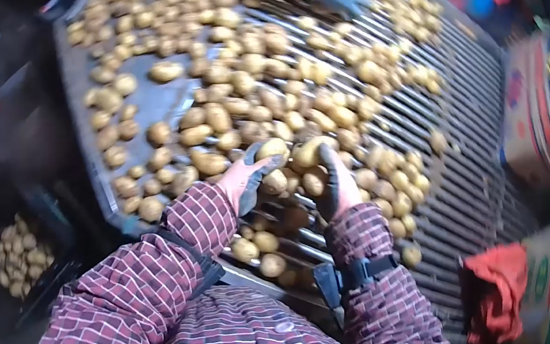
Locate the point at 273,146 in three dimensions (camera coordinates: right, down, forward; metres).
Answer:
(-0.002, -0.039, 0.455)

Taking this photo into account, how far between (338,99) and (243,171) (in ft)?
0.988

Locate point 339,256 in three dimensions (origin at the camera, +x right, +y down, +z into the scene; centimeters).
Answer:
(9.6, 12.2, 40.4)

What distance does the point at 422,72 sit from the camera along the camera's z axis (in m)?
0.681

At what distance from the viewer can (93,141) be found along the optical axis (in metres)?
0.490

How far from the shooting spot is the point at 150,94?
0.548 metres

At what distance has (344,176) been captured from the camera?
42.2cm

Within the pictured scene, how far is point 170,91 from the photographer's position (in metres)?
0.561

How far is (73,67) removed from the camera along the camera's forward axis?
494 millimetres

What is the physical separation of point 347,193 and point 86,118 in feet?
1.661

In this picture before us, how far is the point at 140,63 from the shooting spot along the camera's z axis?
580mm

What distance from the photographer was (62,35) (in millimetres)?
482

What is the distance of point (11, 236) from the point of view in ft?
1.932

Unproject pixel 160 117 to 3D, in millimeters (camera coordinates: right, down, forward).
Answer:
(-232, -110, 552)
